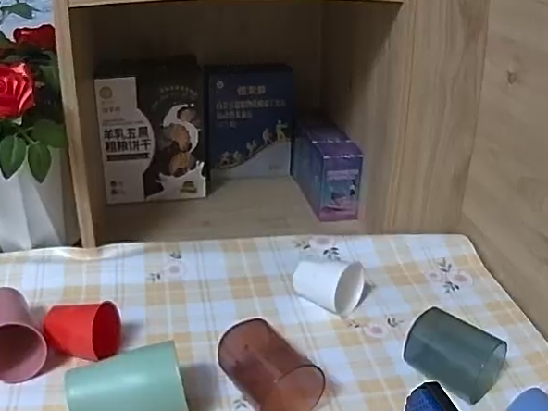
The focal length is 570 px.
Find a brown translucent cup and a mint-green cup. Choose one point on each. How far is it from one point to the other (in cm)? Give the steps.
Brown translucent cup: pixel (268, 372), depth ≈ 48.8 cm
Mint-green cup: pixel (127, 384), depth ≈ 48.7 cm
Offset across the image ≈ 12.4 cm
Depth offset = 48.8 − 48.7 = 0.1 cm
Distance = √(offset across the image² + depth offset²) = √(12.4² + 0.1²) = 12.4 cm
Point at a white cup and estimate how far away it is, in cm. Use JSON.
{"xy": [329, 283], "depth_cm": 63.4}
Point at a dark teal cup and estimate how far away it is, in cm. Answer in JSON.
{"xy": [455, 354], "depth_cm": 50.7}
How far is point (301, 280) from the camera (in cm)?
66.2
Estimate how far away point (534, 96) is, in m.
0.574
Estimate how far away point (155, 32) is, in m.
0.963
